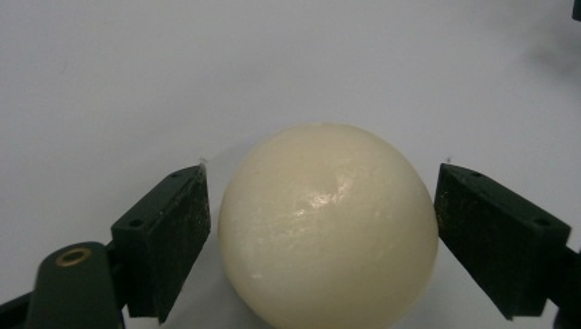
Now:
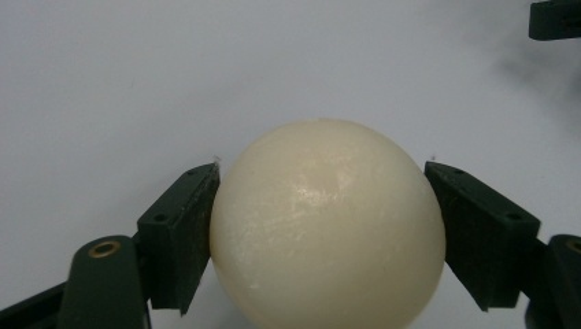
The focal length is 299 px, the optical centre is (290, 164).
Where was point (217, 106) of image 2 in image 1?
[174, 100]
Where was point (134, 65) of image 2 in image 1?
[76, 47]
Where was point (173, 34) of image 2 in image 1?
[129, 12]
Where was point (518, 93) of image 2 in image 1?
[555, 93]
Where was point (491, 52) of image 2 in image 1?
[519, 42]
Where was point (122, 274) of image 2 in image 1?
on the gripper
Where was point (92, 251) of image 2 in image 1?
on the gripper
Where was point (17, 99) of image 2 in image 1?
out of view
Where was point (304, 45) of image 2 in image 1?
[291, 29]
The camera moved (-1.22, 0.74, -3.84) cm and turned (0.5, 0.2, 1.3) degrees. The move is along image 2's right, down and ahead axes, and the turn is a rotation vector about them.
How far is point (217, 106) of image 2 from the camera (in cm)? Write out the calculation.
Match in image 1: (174, 100)
Lens distortion: small
With the camera's turn undone = (174, 100) rotated by (-0.5, -0.2, -1.3) degrees = (172, 105)
Shift in x = 172 - 217 = -45 px
Pixels from centre = 172 - 290 = -118 px
Depth = (focal length * move right - pixels from centre * move ahead) / shift = (299 * (-1.22) - (-118) * (-3.84)) / (-45) = (-364.78 - 453.12) / (-45) = -817.9 / (-45) = 18.2 cm
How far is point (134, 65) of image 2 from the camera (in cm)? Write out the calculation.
Match in image 1: (76, 47)
Lens distortion: small
With the camera's turn undone = (76, 47) rotated by (-0.5, -0.2, -1.3) degrees = (73, 55)
Shift in x = 73 - 134 = -61 px
Pixels from centre = 73 - 290 = -217 px
Depth = (focal length * move right - pixels from centre * move ahead) / shift = (299 * (-1.22) - (-217) * (-3.84)) / (-61) = (-364.78 - 833.28) / (-61) = -1198.06 / (-61) = 19.6 cm
